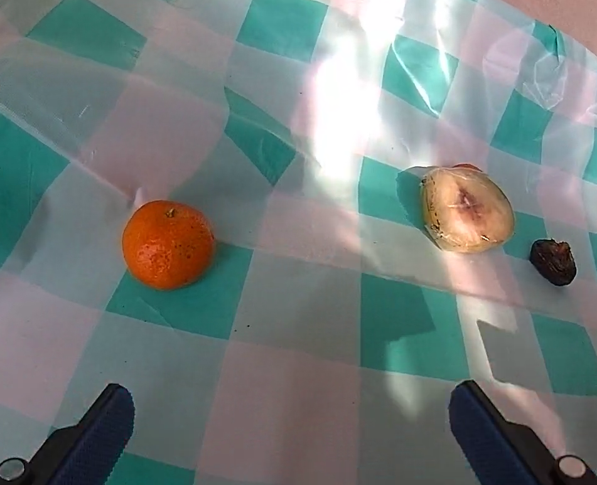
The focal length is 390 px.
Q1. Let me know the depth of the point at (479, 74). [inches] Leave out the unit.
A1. 10.9

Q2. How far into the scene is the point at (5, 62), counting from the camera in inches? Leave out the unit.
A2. 4.0

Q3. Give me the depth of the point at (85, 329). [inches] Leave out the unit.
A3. 5.6

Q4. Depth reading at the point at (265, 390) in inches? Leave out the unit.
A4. 5.5

